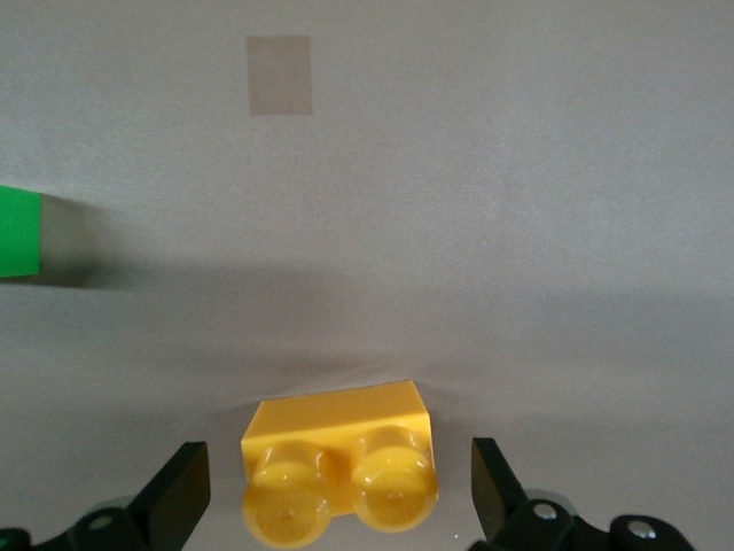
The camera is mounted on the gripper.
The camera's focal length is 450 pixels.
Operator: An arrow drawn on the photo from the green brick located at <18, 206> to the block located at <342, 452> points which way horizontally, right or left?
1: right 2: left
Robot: 1
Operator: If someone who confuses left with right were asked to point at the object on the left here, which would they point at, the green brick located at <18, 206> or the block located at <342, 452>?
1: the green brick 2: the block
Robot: 2
